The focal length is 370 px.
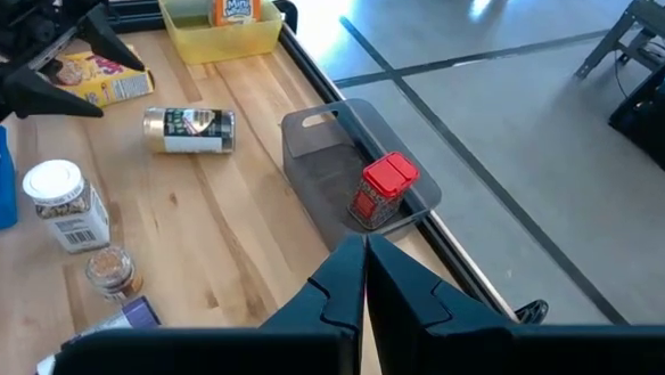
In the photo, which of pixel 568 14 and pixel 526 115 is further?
pixel 568 14

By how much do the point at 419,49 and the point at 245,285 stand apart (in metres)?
2.404

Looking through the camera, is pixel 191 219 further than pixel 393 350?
Yes

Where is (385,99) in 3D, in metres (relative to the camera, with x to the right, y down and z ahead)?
(0.297, -0.490, 2.079)

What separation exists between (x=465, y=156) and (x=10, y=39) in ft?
6.069

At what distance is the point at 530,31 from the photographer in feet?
9.665

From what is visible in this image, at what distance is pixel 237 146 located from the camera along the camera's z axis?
0.538m

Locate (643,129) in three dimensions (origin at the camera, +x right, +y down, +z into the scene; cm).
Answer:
(187.4, -34.9, 219.1)

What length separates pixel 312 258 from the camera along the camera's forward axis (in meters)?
0.455

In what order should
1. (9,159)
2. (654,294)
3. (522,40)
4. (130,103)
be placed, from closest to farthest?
(9,159), (130,103), (654,294), (522,40)

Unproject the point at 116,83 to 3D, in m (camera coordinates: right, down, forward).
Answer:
(-0.305, -0.146, 0.524)

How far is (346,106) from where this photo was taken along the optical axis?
1.731 ft

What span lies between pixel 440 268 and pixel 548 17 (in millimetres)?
3566

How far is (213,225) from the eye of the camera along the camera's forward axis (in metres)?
0.456

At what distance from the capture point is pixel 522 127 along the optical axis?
7.111ft

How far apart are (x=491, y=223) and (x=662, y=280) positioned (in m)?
0.829

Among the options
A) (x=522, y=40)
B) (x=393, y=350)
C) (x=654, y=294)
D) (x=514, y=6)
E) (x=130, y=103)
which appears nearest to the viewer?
(x=393, y=350)

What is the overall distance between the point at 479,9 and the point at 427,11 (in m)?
0.535

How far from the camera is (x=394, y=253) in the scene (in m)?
0.090

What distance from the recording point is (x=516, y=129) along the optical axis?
2.143 m

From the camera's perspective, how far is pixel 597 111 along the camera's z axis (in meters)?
2.418

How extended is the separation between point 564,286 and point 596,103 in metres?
1.588

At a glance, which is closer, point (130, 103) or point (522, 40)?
point (130, 103)
